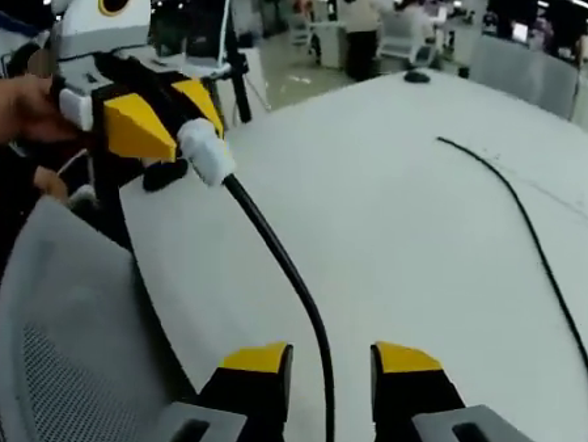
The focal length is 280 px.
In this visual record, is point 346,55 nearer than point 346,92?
No

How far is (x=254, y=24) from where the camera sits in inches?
174.36

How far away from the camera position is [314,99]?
732 mm

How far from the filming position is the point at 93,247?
0.301 metres

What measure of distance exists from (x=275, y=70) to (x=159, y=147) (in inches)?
178.94

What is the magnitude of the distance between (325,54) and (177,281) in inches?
168.81

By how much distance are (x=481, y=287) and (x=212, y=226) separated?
358 millimetres

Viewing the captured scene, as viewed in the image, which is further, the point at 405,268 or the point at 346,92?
the point at 346,92

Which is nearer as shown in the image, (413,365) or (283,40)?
(413,365)

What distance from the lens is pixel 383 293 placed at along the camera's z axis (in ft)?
0.905

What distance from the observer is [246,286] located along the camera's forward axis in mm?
306

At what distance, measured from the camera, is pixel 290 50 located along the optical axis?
168.75 inches

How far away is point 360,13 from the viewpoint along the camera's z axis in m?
2.596

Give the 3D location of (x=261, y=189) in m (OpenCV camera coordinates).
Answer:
(-0.052, -0.050, 0.439)

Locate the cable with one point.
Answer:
[301, 285]

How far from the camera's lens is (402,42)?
2.276 metres

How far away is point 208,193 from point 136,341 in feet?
0.881

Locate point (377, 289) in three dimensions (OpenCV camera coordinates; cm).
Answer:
(8.8, 7.4, 28.1)
